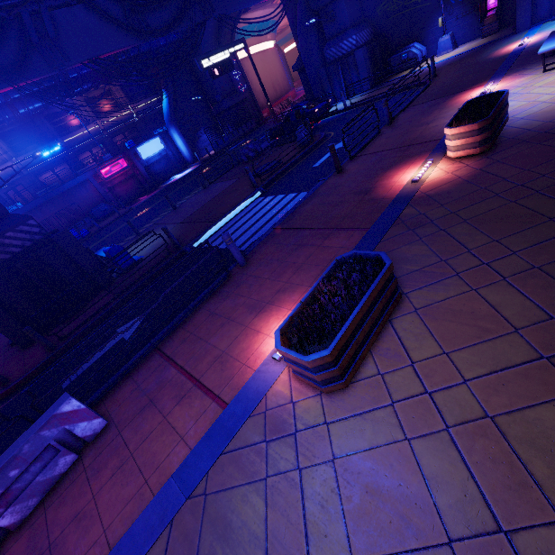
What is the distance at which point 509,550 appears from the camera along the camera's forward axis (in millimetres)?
2305

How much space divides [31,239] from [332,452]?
13233 mm

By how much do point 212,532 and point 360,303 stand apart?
3307mm

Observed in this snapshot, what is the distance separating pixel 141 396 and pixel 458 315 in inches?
232

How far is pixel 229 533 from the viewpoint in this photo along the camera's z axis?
3280mm

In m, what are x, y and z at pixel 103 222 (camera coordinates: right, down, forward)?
(-18.00, -5.62, 30.03)

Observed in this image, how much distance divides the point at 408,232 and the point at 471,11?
23.1m

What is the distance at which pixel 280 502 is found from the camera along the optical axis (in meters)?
3.30

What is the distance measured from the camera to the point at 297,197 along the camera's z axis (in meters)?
11.4

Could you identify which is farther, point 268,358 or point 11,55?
point 11,55

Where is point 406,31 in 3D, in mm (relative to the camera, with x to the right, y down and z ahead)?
(9715, -18434, 21599)

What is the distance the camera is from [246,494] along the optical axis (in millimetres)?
3527

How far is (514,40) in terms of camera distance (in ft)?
48.9

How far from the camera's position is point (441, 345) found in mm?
3895

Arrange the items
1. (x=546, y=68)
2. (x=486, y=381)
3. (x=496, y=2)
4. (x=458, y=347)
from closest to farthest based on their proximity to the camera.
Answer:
(x=486, y=381)
(x=458, y=347)
(x=546, y=68)
(x=496, y=2)

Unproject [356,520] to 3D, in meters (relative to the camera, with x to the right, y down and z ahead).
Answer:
(0.79, 2.44, 2.88)

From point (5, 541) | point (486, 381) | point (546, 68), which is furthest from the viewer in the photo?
point (546, 68)

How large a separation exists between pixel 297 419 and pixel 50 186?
37.2 metres

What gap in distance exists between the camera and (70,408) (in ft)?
17.5

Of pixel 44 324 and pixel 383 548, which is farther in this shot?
pixel 44 324

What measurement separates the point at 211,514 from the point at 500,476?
319 cm

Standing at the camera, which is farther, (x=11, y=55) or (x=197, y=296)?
(x=11, y=55)

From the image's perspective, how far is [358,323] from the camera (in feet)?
13.0
